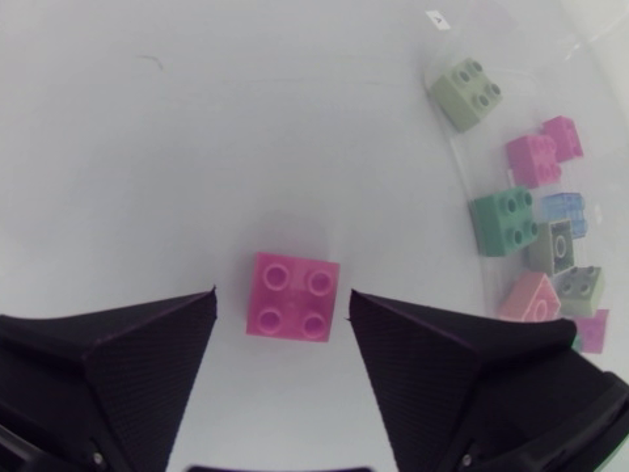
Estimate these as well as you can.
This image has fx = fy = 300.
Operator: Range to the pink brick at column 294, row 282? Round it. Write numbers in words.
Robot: eleven centimetres
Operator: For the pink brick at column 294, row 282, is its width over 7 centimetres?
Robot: no
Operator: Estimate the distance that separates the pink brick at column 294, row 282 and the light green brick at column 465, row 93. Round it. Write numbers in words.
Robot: thirteen centimetres
